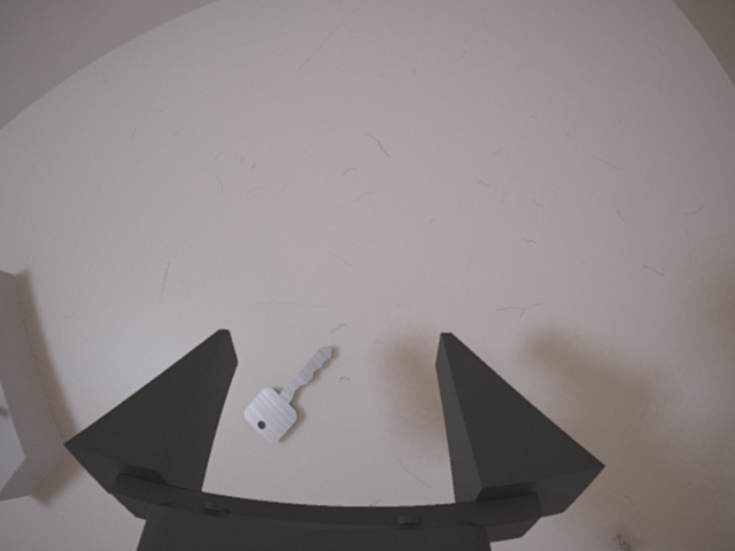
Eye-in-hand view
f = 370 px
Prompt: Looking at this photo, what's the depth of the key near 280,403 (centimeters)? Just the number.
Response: 14.7

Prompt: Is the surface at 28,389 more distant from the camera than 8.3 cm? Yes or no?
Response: Yes.

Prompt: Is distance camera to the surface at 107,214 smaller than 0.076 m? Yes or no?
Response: No.

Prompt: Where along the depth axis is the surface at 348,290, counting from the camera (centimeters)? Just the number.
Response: 15.8

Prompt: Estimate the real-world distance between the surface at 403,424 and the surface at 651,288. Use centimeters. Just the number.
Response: 13.0

